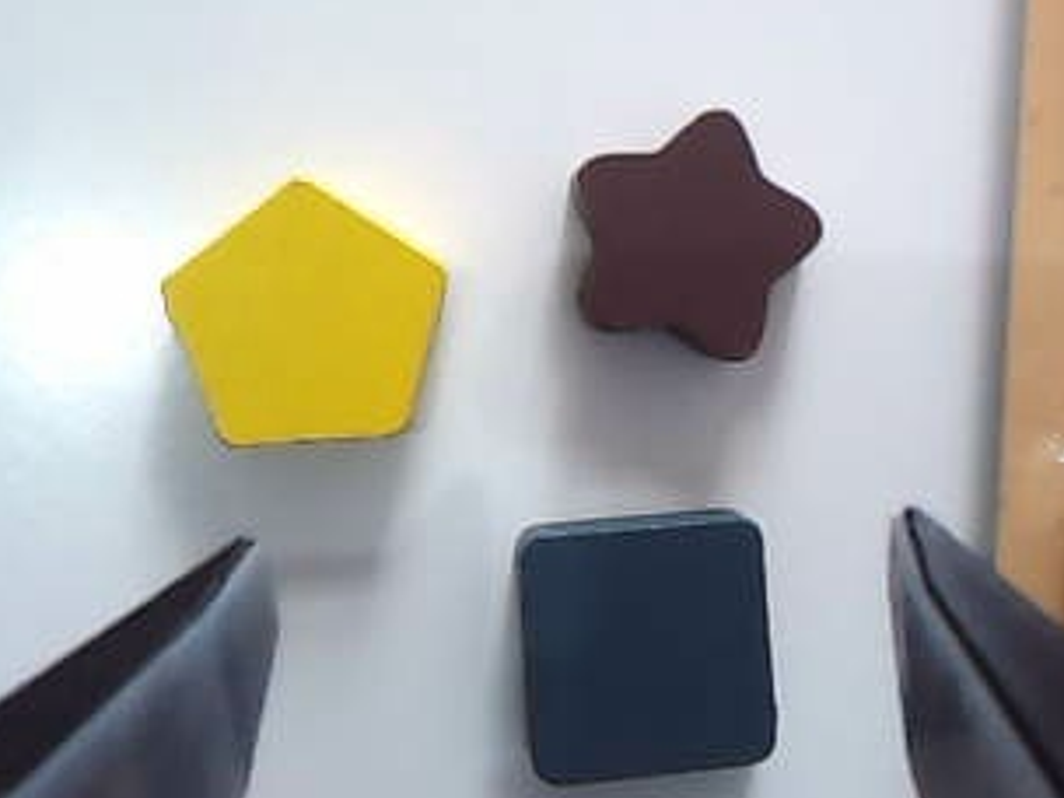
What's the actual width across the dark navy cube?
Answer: 31 millimetres
